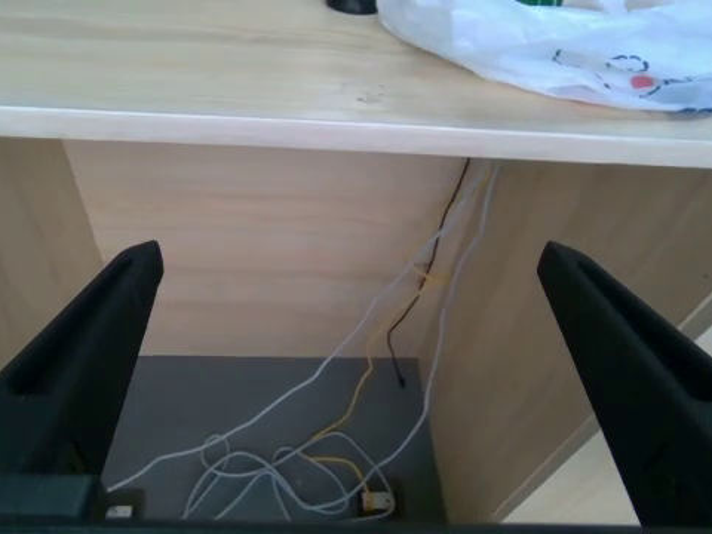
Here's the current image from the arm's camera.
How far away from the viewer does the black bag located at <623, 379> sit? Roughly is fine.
not visible
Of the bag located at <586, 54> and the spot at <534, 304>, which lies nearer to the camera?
the bag located at <586, 54>
